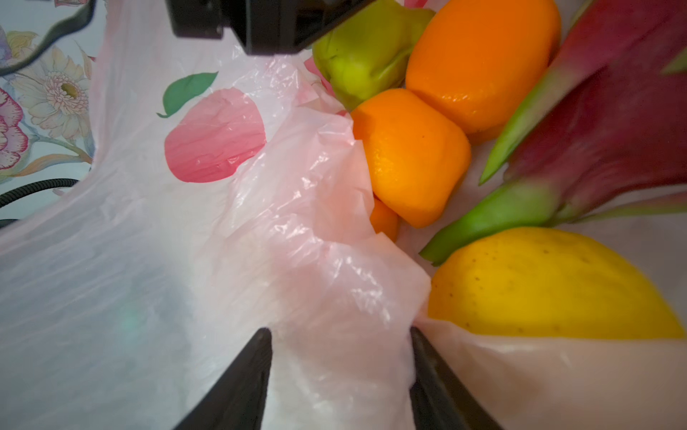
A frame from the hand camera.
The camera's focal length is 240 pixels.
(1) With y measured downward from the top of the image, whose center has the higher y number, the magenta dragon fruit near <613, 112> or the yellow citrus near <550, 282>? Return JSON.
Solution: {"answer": "the yellow citrus"}
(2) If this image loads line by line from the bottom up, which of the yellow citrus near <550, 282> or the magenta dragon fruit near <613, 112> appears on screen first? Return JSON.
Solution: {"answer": "the yellow citrus"}
